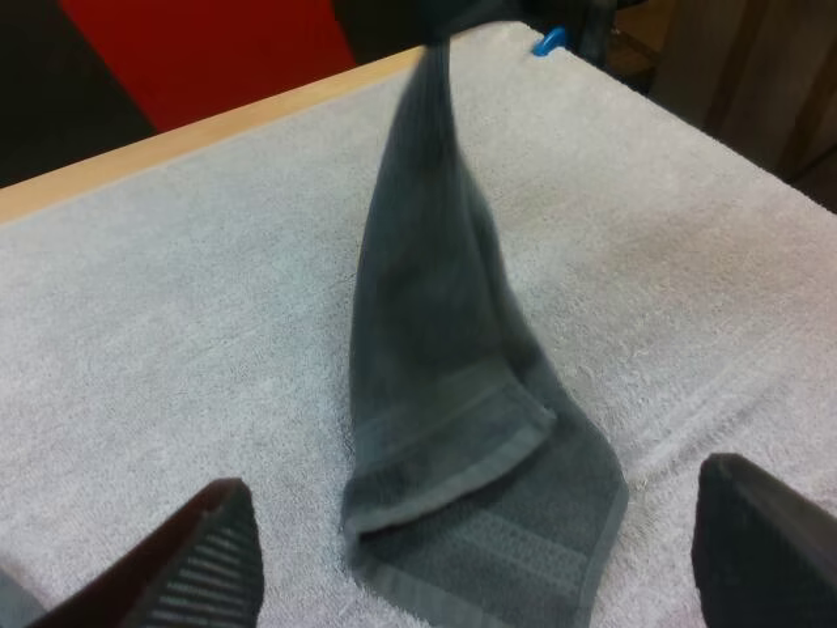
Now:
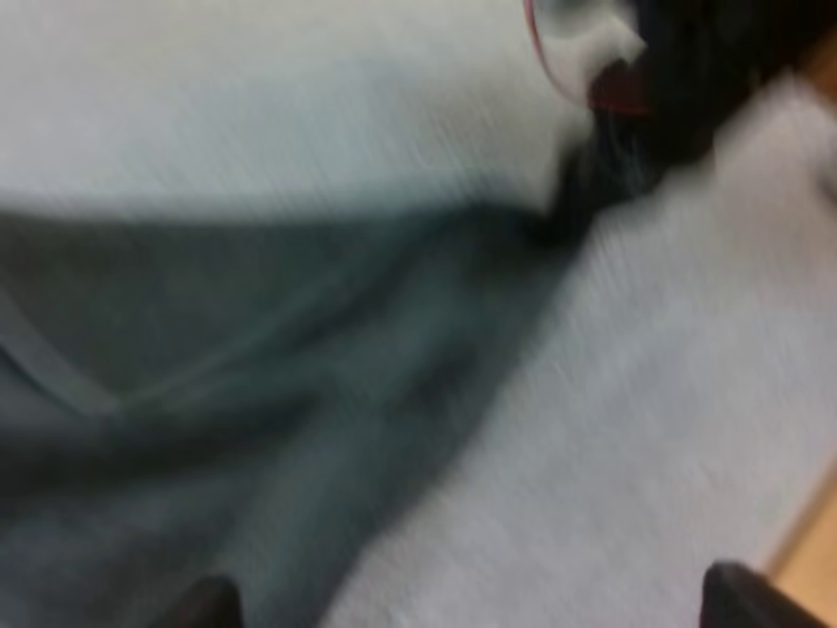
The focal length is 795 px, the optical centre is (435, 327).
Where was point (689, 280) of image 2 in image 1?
out of view
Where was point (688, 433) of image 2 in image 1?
out of view
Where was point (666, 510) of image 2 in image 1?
out of view
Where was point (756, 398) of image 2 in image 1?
out of view
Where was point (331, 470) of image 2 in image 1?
out of view
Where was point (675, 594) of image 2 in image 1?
out of view
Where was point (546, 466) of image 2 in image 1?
out of view
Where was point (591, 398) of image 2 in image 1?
out of view
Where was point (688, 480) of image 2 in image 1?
out of view
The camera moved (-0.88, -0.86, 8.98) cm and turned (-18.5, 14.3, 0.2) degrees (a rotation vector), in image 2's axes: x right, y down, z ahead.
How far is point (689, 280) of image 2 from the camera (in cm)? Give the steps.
Match in image 1: out of view, so can't triangulate
Depth ≈ 41.8 cm
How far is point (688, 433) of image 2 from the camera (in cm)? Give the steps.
Match in image 1: out of view, so can't triangulate
Depth ≈ 37.9 cm
